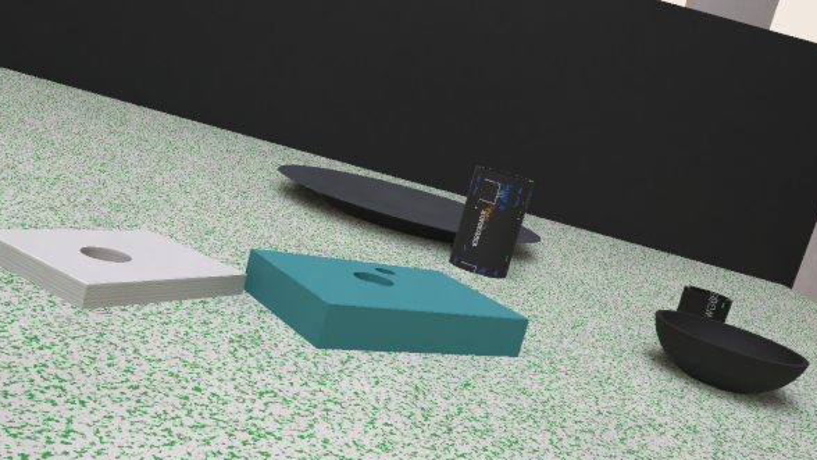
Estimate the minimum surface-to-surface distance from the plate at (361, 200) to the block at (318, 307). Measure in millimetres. 180 millimeters
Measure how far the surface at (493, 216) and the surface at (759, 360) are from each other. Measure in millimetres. 220 millimeters
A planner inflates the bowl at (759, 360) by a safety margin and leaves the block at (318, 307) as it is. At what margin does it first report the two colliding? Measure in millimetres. 98 millimeters
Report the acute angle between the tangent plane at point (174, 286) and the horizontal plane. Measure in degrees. 90 degrees
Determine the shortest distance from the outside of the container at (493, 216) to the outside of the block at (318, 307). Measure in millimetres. 136 millimeters
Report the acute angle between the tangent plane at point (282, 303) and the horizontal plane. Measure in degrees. 90 degrees
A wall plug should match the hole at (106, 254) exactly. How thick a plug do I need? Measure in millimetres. 21 millimeters
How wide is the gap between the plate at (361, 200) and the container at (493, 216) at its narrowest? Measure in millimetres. 15 millimeters
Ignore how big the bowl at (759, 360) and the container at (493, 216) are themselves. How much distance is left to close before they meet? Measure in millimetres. 136 millimeters
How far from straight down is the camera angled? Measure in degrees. 81 degrees
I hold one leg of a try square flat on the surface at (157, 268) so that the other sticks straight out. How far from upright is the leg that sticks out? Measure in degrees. 0 degrees
